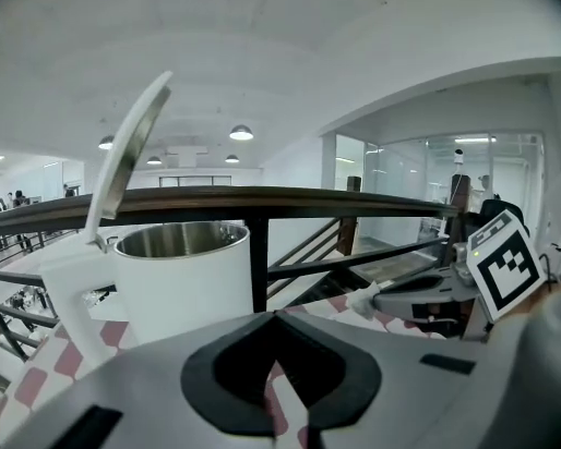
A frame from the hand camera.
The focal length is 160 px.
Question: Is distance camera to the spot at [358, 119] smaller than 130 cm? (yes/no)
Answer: no

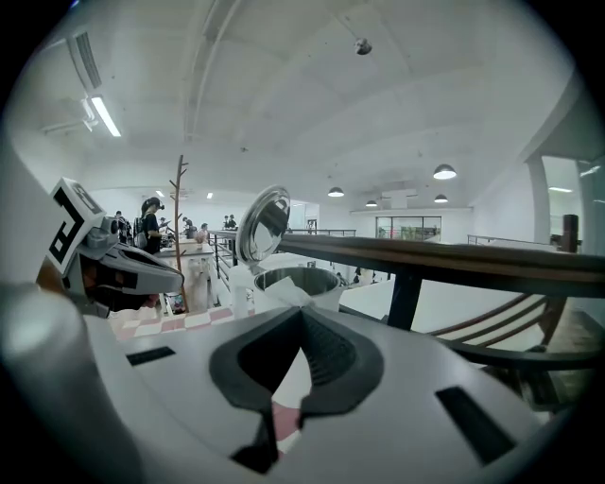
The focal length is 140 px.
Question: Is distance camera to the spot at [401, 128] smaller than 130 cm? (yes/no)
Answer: no

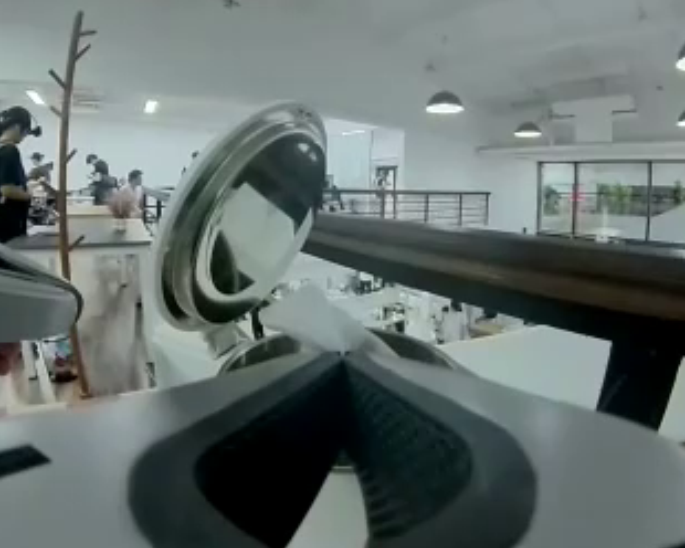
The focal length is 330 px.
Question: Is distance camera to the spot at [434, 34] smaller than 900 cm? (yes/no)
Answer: yes

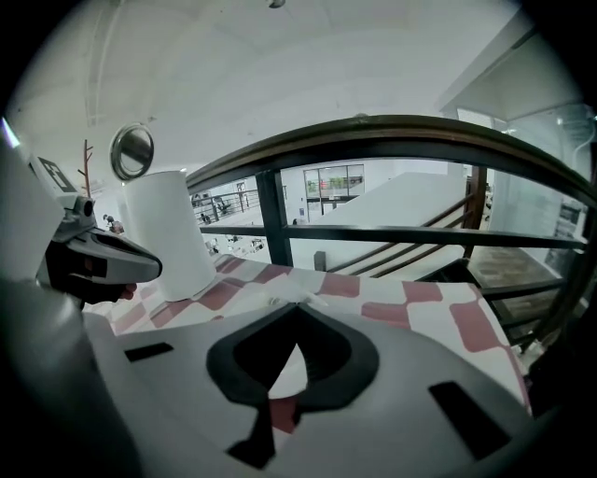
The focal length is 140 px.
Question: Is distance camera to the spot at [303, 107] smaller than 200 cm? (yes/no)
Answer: no

